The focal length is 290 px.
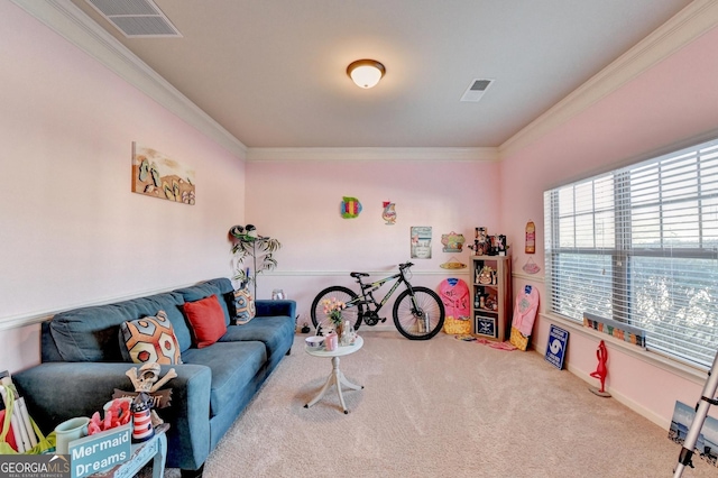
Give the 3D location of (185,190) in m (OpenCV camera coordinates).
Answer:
(-1.79, -0.50, 3.00)

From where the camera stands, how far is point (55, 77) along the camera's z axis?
178 centimetres

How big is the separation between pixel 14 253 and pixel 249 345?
4.97 ft

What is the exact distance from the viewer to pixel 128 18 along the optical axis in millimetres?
1859

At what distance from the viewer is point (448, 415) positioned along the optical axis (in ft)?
7.18

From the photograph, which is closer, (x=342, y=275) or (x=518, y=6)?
(x=518, y=6)

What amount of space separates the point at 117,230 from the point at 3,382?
1.09 metres

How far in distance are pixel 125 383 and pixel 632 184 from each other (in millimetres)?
3669

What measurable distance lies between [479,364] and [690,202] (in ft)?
7.14

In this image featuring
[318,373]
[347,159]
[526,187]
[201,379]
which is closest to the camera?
[201,379]

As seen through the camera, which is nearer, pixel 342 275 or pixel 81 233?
pixel 81 233

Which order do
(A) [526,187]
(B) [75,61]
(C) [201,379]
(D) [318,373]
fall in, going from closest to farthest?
1. (C) [201,379]
2. (B) [75,61]
3. (D) [318,373]
4. (A) [526,187]

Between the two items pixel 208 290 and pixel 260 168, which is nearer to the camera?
pixel 208 290

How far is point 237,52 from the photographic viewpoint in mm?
2184

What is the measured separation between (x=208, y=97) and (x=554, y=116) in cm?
358

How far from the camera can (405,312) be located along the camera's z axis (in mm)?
4375

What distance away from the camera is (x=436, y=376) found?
2844mm

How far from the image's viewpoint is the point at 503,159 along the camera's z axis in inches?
170

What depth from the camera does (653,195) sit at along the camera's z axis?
2.14 meters

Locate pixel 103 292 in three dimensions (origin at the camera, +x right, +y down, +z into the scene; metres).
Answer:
(-1.84, 0.38, 2.10)

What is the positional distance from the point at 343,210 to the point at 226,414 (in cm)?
303

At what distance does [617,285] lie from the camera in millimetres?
2457

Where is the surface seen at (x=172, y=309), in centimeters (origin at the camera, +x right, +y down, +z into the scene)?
(-153, 58, 239)
